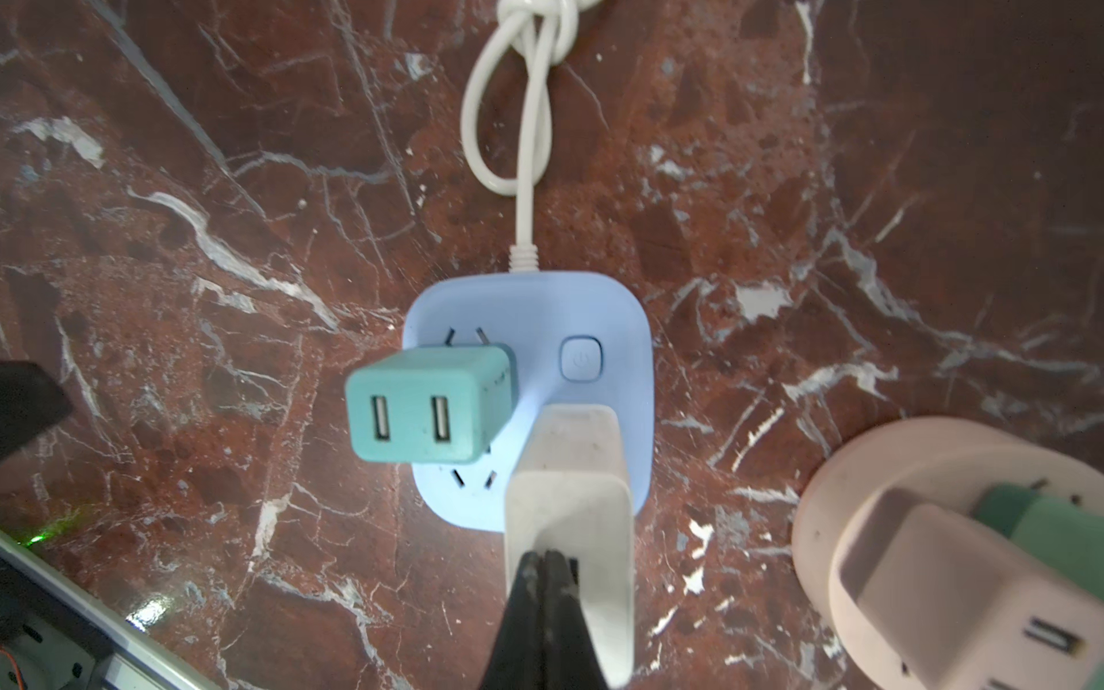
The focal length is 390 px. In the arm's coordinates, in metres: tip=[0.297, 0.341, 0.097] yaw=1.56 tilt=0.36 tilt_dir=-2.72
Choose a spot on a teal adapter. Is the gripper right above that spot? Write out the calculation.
Teal adapter: at (431, 401)
Going straight down, the gripper lands at: (563, 434)
Gap right in the picture ≈ -0.030 m
Gap up in the picture ≈ 0.035 m
Picture right, in the arm's axes = (cos(yaw), sin(yaw)) = (cos(1.56), sin(1.56)) = (0.011, 1.000)
Picture up, in the arm's axes = (-sin(yaw), cos(yaw)) = (-1.000, 0.011)
Move = gap right * picture right + gap up * picture up = -0.030 * (0.011, 1.000) + 0.035 * (-1.000, 0.011) = (-0.035, -0.030) m
Target = tip + move = (0.297, 0.341) + (-0.035, -0.030) = (0.262, 0.311) m
Distance to move = sqrt((-0.035)^2 + (-0.030)^2) = 0.046 m
Lined up (within 0.02 m)? 0.046 >= 0.02, so no
